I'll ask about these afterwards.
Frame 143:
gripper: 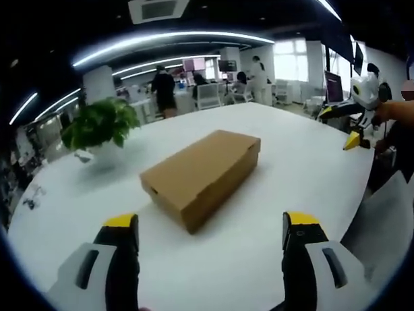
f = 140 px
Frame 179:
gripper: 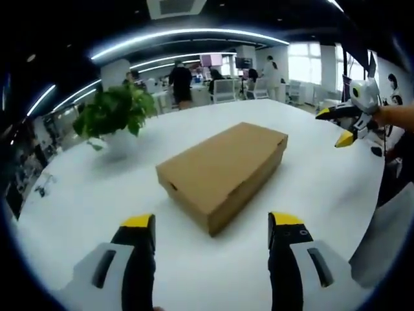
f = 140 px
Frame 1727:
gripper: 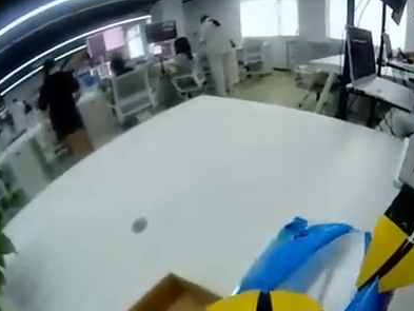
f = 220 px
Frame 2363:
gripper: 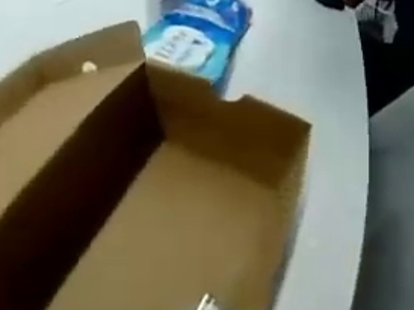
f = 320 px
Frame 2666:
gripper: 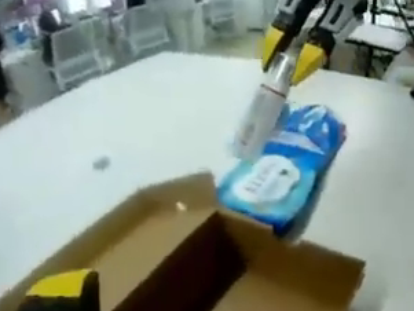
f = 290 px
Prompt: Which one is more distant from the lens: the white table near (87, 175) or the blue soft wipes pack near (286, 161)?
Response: white table

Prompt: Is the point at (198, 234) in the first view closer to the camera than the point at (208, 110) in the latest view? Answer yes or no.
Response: yes

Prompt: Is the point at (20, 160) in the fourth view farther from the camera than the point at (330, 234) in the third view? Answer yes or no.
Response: yes

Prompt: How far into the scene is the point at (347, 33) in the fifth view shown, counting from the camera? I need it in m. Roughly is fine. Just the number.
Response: 0.25

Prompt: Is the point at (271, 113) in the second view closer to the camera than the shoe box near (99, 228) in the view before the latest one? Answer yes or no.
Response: no

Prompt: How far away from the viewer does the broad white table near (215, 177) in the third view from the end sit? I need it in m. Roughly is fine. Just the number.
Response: 0.54

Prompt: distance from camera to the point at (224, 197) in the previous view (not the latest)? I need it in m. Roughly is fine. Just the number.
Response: 0.30

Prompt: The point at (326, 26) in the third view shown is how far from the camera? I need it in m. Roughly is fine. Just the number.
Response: 3.51

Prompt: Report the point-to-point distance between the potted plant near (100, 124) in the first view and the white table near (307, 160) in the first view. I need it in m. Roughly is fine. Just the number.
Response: 0.71

